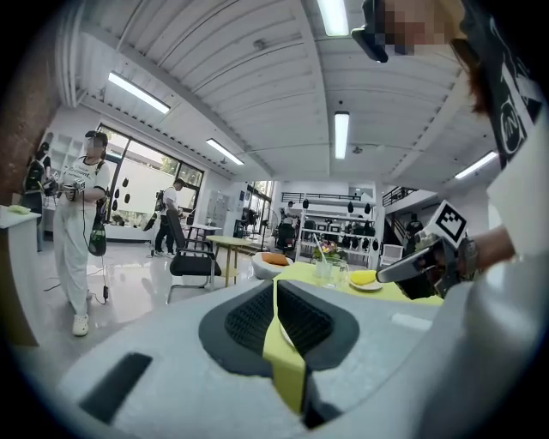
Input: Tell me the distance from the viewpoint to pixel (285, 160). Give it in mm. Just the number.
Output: 3611
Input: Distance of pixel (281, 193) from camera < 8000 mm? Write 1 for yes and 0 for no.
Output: 1
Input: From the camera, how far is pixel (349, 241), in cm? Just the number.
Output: 323.6
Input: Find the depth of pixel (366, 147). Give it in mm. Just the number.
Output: 2257
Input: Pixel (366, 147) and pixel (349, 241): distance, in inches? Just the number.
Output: 94.8
